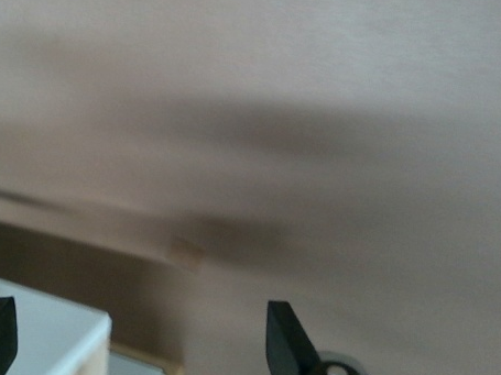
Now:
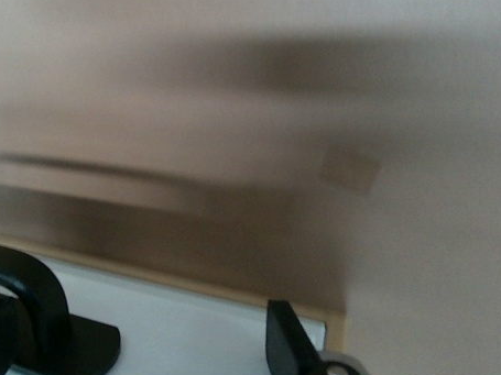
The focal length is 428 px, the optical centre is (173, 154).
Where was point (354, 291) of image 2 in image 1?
[188, 348]
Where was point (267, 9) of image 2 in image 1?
[134, 137]
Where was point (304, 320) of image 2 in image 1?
[149, 368]
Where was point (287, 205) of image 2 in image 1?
[144, 277]
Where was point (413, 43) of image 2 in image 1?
[223, 175]
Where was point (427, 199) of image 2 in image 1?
[234, 282]
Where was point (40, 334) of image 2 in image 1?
moved
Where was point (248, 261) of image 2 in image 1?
[116, 318]
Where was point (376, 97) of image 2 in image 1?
[201, 207]
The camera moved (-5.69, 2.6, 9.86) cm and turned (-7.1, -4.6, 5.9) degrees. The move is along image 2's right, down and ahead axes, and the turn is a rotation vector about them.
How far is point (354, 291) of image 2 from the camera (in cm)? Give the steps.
Same point in image 1: (188, 348)
Lens distortion: small
Without the rotation = (188, 348) rotated by (7.1, 4.6, -5.9) degrees = (238, 284)
Disparity in x = 238 - 354 = -116 px
Pixels from centre = 238 - 173 = 65 px
Depth = (focal length * move right - pixels from centre * move ahead) / disparity = (428 * (-5.69) - 65 * 9.86) / (-116) = (-2435.32 - 640.9) / (-116) = -3076.22 / (-116) = 26.5 cm
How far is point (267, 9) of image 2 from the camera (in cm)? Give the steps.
Same point in image 1: (134, 137)
Lens distortion: small
Without the rotation = (134, 137) rotated by (7.1, 4.6, -5.9) degrees = (164, 86)
Disparity in x = 164 - 267 = -103 px
Pixels from centre = 164 - 173 = -9 px
Depth = (focal length * move right - pixels from centre * move ahead) / disparity = (428 * (-5.69) - (-9) * 9.86) / (-103) = (-2435.32 - (-88.74)) / (-103) = -2346.58 / (-103) = 22.8 cm
